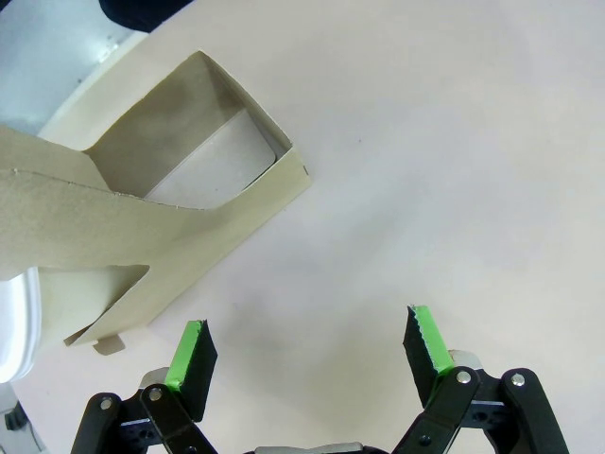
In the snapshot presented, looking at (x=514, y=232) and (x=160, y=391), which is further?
(x=514, y=232)

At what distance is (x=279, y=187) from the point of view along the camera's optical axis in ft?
0.685

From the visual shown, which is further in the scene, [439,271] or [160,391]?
[439,271]

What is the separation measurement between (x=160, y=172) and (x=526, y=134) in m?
0.293

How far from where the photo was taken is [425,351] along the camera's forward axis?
10.9cm

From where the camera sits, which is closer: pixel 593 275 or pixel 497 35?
pixel 593 275

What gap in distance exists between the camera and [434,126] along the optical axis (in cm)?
23.7

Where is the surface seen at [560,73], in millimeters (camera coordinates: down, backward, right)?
(-143, -222, 233)

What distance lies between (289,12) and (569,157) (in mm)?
272

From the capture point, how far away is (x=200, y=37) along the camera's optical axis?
0.274 m

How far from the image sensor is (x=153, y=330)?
25.7cm

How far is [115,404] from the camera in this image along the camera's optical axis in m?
0.082

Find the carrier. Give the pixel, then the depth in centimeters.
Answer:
(181,190), 26.2 centimeters

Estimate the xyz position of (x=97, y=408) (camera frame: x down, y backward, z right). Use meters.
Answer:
(0.052, -0.080, -0.061)

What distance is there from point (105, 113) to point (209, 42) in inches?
4.82

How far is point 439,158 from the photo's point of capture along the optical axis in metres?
0.235

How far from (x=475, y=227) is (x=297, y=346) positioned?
15.6 centimetres

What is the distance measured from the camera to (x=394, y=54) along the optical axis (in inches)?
9.68
